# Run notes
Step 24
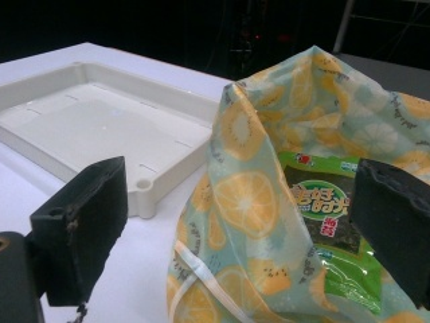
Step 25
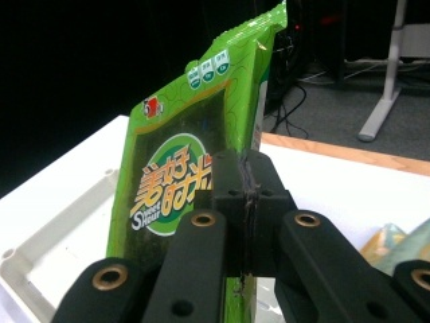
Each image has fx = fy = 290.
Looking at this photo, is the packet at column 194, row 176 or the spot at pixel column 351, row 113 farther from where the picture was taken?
spot at pixel column 351, row 113

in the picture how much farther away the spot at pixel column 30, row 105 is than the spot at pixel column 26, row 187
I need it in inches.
21.4

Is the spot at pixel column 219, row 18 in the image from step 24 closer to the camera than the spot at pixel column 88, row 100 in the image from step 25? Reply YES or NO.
NO.

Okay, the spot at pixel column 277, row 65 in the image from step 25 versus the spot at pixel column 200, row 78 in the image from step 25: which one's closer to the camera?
spot at pixel column 200, row 78 in the image from step 25

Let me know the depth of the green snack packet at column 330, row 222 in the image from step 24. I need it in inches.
9.8

